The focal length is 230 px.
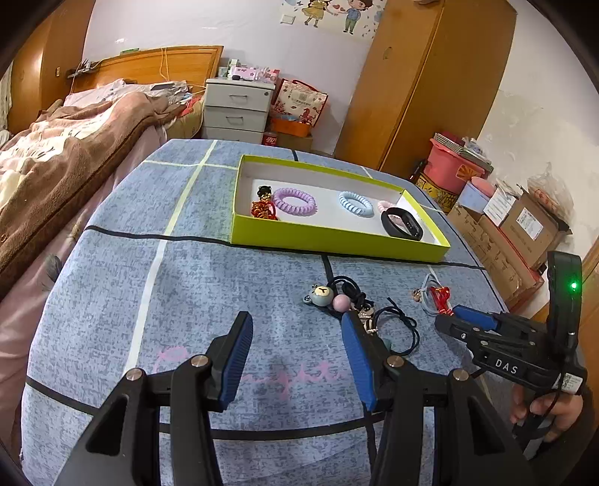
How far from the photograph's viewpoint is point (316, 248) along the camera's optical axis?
226 millimetres

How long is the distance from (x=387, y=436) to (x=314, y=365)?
0.354 ft

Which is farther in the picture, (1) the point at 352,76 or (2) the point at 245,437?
(1) the point at 352,76

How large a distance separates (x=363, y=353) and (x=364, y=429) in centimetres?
8.7

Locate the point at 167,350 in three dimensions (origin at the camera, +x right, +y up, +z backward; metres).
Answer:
(-0.086, -0.062, -0.128)

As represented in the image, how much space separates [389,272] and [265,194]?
0.170 meters

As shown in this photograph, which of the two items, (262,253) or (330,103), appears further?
(330,103)

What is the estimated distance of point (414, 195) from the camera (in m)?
0.445

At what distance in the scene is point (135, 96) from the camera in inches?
23.21

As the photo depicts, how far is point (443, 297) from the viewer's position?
0.220 meters

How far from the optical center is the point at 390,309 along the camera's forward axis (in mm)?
192

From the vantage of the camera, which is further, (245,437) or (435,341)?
(435,341)

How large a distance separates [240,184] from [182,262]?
147 millimetres

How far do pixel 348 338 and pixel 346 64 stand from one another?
1932 millimetres

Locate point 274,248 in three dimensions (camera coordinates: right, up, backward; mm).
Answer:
(-20, 9, -222)

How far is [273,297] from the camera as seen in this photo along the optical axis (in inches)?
7.19

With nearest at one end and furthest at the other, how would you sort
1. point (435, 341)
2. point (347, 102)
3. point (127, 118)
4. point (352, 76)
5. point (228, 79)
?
point (435, 341), point (127, 118), point (228, 79), point (352, 76), point (347, 102)

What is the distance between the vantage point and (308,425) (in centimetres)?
11.5

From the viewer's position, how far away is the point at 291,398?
125 millimetres

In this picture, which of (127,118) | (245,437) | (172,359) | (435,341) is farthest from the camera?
(127,118)

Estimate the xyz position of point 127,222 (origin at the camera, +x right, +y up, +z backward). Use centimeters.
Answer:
(-17.5, 3.7, -19.1)

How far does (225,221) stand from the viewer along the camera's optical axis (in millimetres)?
233

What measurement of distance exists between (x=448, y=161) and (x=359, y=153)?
596 millimetres
